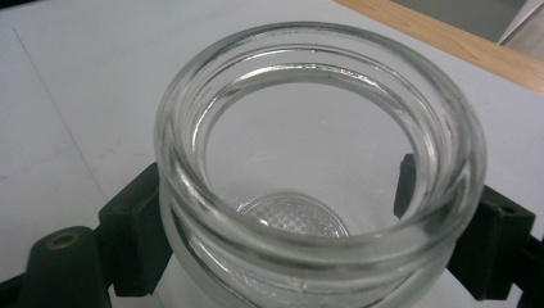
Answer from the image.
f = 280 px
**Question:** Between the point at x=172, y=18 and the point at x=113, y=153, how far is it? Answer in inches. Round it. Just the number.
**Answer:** 7

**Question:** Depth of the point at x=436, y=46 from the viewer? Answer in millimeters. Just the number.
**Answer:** 294

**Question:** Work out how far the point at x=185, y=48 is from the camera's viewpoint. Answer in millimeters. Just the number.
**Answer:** 258

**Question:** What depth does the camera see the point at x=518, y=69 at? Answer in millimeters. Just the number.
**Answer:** 267

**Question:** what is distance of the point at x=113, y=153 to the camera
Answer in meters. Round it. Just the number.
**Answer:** 0.18

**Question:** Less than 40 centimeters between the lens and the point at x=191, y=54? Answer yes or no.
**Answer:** Yes.

